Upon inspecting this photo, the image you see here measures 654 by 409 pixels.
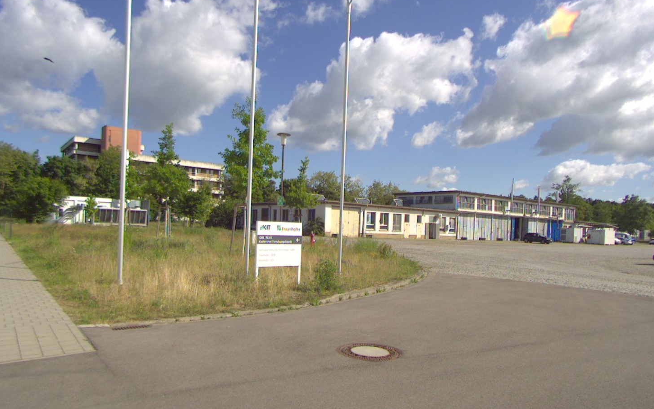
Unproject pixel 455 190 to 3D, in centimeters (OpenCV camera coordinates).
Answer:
(1982, -198, 7073)

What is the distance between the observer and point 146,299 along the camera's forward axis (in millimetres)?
7420

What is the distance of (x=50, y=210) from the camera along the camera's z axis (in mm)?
50091

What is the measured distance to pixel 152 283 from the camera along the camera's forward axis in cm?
854

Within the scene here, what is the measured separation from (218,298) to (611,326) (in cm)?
649

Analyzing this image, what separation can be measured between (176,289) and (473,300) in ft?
19.8

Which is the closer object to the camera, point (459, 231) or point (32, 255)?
point (32, 255)

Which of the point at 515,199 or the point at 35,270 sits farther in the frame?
the point at 515,199

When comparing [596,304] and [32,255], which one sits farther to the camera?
[32,255]

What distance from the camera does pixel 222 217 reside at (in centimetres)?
6542

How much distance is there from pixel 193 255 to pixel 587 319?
9.97m

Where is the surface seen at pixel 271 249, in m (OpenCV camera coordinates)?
(-1.32, 1.00, 10.26)

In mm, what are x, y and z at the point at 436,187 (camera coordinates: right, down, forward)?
(17388, -2527, 72377)

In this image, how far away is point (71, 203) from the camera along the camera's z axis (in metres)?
54.5

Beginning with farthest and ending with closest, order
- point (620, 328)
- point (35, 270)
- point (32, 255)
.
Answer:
point (32, 255)
point (35, 270)
point (620, 328)

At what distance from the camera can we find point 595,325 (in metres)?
7.16

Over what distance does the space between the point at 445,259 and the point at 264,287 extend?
1450 cm

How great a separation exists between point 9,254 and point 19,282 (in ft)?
23.8

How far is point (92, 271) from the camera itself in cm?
1008

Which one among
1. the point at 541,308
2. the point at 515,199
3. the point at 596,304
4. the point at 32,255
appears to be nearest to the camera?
the point at 541,308

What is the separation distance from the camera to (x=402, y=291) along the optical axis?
10374mm

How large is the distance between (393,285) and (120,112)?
7.59m

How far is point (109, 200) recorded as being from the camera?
188ft
